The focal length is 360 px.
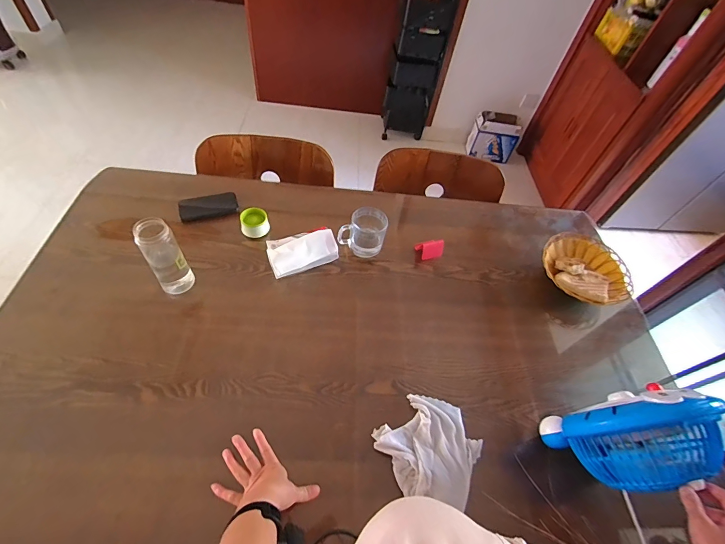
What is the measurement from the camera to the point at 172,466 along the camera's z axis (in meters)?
0.61

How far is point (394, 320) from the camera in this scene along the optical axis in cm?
80.7

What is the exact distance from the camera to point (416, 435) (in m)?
0.67

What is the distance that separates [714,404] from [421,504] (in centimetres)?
51.3

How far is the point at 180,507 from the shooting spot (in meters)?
0.57

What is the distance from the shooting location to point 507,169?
7.361ft

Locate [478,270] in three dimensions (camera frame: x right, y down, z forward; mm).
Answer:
(309, -3, 943)

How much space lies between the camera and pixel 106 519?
0.56m

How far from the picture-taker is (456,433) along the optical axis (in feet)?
2.21

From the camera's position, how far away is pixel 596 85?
1.69 m

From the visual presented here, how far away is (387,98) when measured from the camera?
7.328 ft

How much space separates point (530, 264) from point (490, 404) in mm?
411

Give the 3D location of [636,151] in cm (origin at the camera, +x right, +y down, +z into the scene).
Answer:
(131.4, -57.7, 170.5)

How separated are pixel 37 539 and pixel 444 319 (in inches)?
31.34

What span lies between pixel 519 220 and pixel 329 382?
2.438 feet

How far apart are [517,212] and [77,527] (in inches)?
47.43

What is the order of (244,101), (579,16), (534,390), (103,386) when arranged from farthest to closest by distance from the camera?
1. (244,101)
2. (579,16)
3. (534,390)
4. (103,386)

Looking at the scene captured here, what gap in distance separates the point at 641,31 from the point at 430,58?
98.1 cm

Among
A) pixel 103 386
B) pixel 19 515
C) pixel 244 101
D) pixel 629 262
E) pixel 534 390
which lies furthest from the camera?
pixel 244 101

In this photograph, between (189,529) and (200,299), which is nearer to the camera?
(189,529)

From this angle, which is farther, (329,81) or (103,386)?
(329,81)

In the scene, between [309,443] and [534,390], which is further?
[534,390]

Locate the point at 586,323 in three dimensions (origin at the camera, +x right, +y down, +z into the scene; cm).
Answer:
(56.6, 13.0, 89.8)
